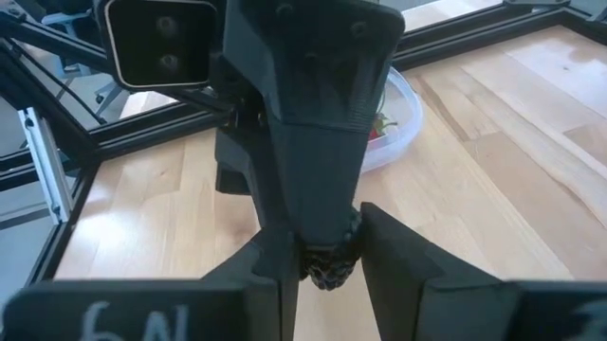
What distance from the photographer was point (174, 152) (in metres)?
0.449

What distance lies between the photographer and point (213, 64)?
150 mm

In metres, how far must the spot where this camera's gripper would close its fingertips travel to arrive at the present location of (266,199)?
0.027

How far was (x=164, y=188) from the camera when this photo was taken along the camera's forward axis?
398 mm

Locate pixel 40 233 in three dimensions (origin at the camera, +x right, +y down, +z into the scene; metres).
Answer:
(-0.350, 0.084, 0.397)

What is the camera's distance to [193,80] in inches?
6.17

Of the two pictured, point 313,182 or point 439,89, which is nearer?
point 313,182

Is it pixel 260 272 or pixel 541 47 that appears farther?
pixel 541 47

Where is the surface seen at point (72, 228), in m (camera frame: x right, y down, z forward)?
(-0.302, 0.076, 0.390)

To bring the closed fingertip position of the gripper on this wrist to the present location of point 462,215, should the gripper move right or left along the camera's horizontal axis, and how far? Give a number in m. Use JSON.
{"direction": "right", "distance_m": 0.132}

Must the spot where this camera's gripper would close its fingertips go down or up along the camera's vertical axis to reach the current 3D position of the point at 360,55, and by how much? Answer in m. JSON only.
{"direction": "up", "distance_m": 0.054}

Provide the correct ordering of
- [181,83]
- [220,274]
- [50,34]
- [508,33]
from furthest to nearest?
[508,33] > [50,34] > [181,83] > [220,274]

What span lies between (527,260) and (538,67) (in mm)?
289

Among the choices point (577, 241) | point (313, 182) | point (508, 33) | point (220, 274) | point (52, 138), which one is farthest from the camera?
point (508, 33)

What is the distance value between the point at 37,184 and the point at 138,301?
1.950 feet

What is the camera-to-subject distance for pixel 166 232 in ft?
1.137

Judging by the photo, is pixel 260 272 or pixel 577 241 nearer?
pixel 260 272

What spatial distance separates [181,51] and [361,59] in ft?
0.308

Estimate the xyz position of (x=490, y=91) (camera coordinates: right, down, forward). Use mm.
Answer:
(234, -100, 390)

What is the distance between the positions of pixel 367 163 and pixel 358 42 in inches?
8.89

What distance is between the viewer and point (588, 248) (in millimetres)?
239

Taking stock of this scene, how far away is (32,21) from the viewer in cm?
34.6

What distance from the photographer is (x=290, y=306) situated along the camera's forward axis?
0.080 metres

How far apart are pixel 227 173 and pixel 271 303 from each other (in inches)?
5.93

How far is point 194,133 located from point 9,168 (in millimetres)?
329

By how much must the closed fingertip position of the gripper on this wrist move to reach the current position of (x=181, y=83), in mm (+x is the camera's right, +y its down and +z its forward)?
(-75, -62, 46)

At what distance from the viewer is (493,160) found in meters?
0.316
